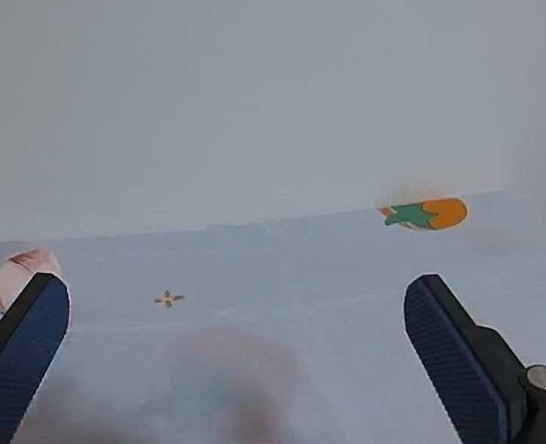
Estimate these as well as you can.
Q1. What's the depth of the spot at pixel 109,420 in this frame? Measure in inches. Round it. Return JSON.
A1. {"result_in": 8}

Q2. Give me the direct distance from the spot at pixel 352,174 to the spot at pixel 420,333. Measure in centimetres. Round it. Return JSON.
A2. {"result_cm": 32}

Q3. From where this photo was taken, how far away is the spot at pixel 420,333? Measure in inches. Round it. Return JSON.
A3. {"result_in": 4}

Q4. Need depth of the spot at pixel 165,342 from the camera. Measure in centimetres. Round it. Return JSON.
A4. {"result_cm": 27}

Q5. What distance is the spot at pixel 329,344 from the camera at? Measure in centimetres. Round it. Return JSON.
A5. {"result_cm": 27}

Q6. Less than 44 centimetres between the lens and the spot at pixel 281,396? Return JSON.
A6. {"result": true}

